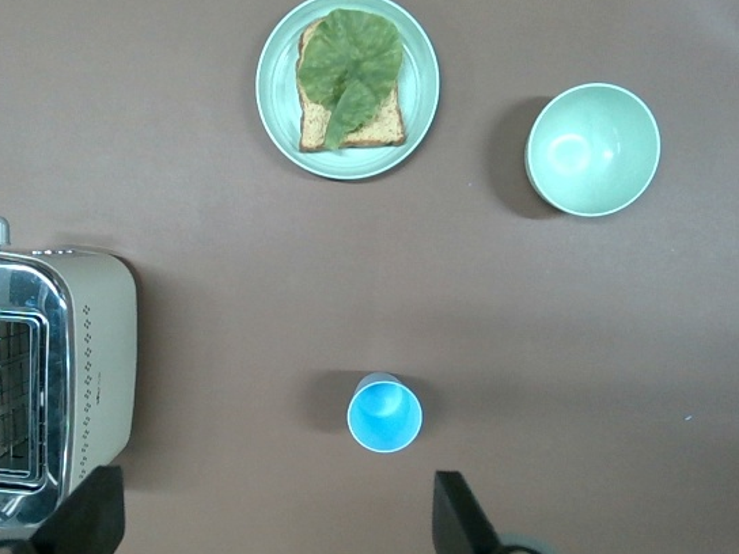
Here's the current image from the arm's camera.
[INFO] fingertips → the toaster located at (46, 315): 365 mm
